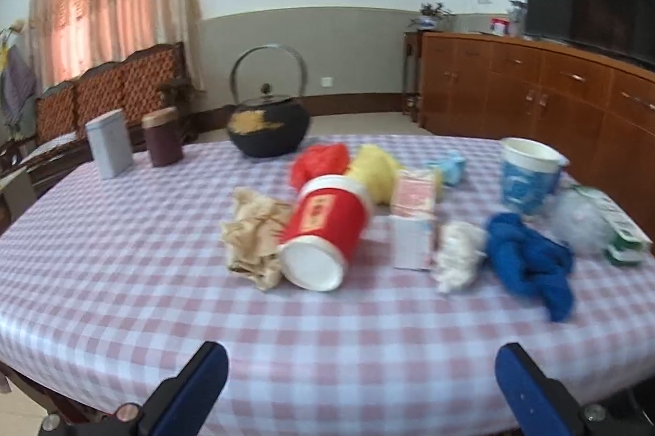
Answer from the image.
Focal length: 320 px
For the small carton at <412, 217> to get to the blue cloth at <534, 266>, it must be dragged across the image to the right.
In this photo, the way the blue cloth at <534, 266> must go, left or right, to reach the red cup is left.
